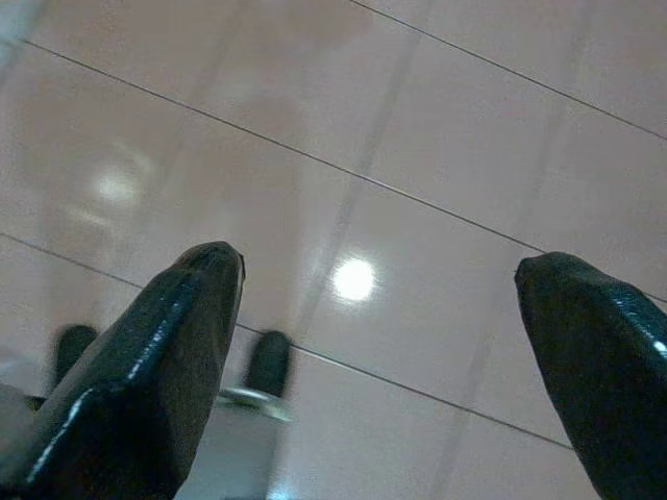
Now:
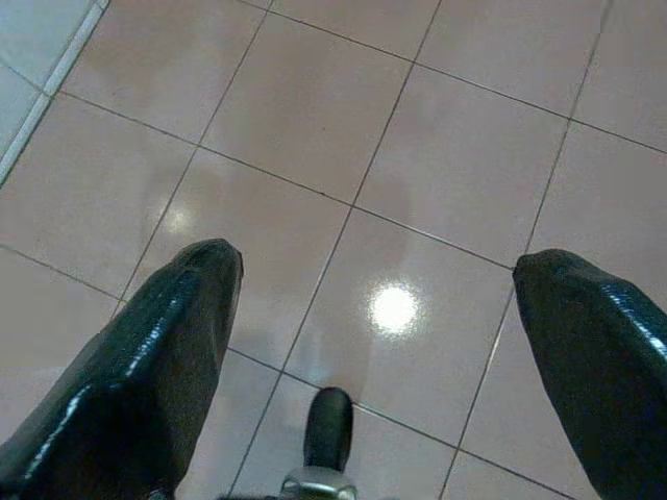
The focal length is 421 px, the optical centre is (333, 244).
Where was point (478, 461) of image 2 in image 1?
[474, 419]
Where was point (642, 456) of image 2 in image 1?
on the gripper
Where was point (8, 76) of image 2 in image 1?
out of view
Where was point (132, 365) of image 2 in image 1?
on the gripper
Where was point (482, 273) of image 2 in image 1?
[480, 241]
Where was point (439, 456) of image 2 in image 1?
[438, 415]
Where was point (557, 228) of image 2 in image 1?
[549, 200]
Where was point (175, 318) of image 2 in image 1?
on the gripper
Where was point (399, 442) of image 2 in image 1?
[401, 403]
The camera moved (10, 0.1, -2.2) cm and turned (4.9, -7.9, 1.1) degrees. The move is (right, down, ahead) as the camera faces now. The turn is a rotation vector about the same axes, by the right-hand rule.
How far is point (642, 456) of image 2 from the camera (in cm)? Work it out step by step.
Match in image 1: it moves with the camera, so can't triangulate
Estimated depth: about 6.3 cm
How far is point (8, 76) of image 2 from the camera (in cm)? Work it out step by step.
Match in image 1: out of view, so can't triangulate
Estimated depth: about 71.5 cm
